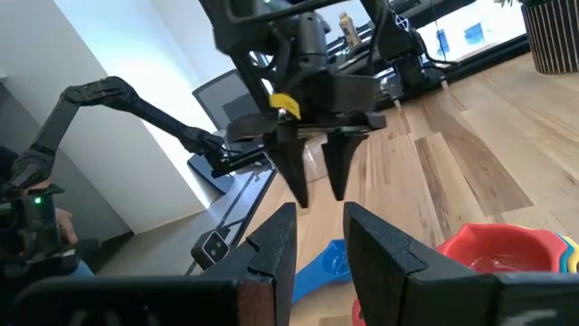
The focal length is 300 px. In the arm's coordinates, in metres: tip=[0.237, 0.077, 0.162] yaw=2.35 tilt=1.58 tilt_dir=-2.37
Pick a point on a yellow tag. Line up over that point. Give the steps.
Yellow tag: pixel (282, 100)
Spot straight below the gripper: below the picture
Offset right in the picture ≈ -0.014 m
Offset up in the picture ≈ 0.196 m
Picture right, in the arm's axes = (cos(yaw), sin(yaw)) = (cos(2.35), sin(2.35)) = (-0.703, 0.711)
Picture up, in the arm's axes = (-sin(yaw), cos(yaw)) = (-0.711, -0.703)
Move = offset right * picture right + offset up * picture up = -0.014 * (-0.703, 0.711) + 0.196 * (-0.711, -0.703) = (-0.130, -0.148) m
New position = tip + move = (0.237, 0.077) + (-0.130, -0.148) = (0.107, -0.071) m
Distance to move = sqrt((-0.130)^2 + (-0.148)^2) = 0.197 m
Lined up already (within 0.02 m)? 0.197 >= 0.02, so no
